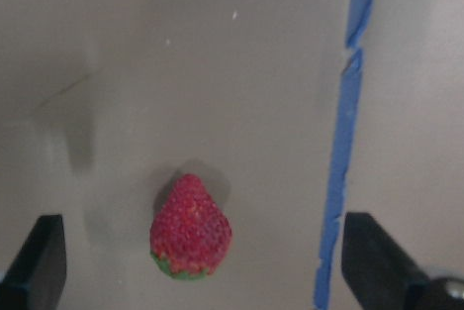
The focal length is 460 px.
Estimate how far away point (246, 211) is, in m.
0.20
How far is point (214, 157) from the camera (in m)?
0.18
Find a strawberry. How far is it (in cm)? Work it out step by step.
Location: (191, 231)
Edge pixels: (168, 273), (211, 199)
Size in pixels = √((211 - 168)² + (273 - 199)²) = 86 px
Real size ≈ 3.2 cm
Distance = focal length · real size / size in pixels = 460 · 3.2 / 86 = 17.1 cm
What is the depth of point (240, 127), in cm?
18.1
